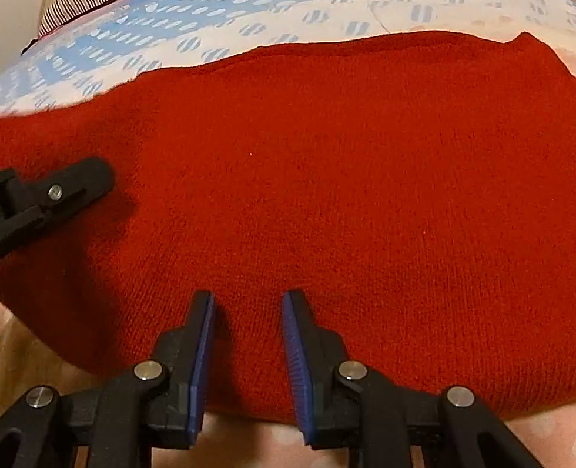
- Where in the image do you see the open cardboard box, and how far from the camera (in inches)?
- not in view
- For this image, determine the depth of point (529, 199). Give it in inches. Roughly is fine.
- ~5 in
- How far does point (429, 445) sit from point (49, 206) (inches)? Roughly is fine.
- ~5 in
